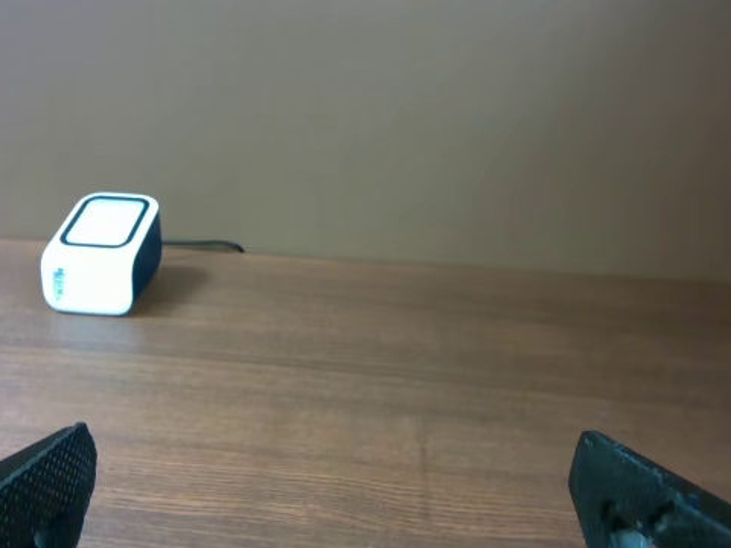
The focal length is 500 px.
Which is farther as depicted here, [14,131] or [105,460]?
[14,131]

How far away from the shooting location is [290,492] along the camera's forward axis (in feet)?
1.001

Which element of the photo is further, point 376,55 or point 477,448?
point 376,55

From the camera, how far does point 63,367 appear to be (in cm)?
39.3

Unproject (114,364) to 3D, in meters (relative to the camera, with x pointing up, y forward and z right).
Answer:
(-0.077, 0.404, -0.212)

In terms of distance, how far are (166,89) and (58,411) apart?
1.231ft

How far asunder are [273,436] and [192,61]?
42.4 cm

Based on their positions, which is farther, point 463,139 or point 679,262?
point 679,262

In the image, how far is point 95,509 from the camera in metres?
0.279

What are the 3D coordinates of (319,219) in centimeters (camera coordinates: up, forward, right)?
(6.9, 62.9, -6.0)

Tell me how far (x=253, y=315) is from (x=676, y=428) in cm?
37.8

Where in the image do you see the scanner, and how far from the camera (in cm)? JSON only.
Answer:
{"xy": [102, 253], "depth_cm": 45.5}

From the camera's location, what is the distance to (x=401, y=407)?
390mm

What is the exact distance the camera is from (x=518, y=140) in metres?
0.595

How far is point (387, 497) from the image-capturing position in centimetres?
31.1

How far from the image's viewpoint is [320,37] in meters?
0.536

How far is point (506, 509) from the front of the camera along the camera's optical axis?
12.24 inches

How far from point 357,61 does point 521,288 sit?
1.075ft
